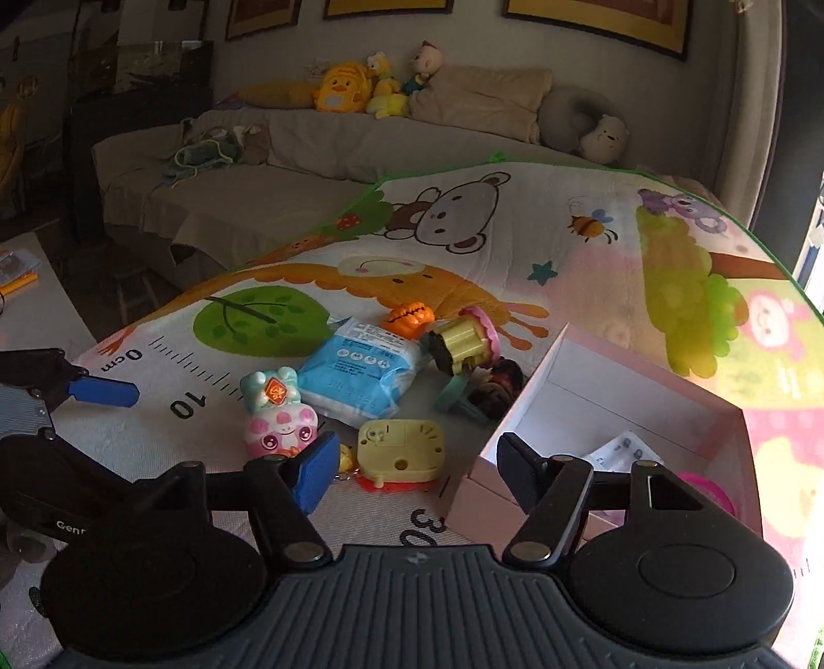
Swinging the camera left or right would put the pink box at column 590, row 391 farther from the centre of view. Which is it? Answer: left
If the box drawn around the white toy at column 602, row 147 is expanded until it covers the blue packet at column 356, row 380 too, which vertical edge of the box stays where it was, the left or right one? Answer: right
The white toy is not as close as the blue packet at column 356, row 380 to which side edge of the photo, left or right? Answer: left
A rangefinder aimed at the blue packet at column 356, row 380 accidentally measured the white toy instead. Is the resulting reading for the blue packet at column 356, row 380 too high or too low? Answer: too high
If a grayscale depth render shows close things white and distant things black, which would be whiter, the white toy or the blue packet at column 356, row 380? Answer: the blue packet
